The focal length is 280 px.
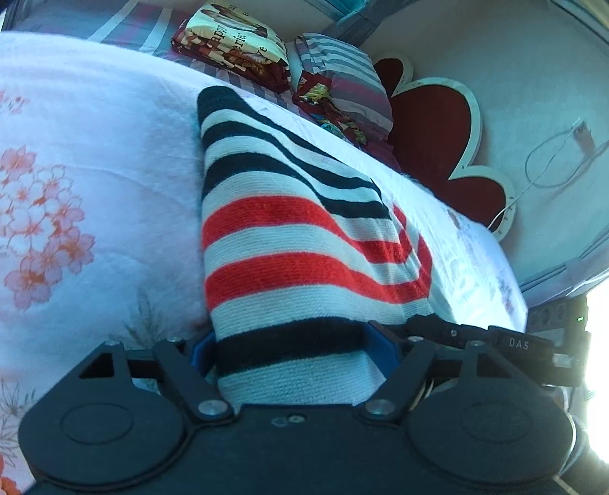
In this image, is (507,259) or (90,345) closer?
(90,345)

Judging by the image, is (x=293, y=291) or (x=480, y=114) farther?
(x=480, y=114)

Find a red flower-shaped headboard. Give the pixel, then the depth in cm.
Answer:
(437, 125), 125.7 cm

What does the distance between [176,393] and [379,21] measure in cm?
200.9

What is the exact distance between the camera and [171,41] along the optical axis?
2.419 feet

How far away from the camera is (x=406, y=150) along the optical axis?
4.564ft

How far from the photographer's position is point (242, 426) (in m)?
0.056

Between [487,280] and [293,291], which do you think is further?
[487,280]

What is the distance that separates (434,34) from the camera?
1278 millimetres

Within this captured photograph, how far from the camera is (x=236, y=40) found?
2.578 ft

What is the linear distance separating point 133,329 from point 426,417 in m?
0.125

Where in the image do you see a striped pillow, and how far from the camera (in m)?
(342, 79), 1.072 m

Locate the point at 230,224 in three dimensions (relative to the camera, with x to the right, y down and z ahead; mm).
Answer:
(-34, -17, 140)

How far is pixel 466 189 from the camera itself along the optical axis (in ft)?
3.756

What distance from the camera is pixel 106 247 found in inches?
4.84

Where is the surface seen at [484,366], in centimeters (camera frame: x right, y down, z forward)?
(6.4, 3.7, 7.6)

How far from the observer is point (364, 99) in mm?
1126

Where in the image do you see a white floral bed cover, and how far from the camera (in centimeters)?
[94,171], 13.4 centimeters

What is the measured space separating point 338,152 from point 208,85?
0.195 m

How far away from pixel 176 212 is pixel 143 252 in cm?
3.6
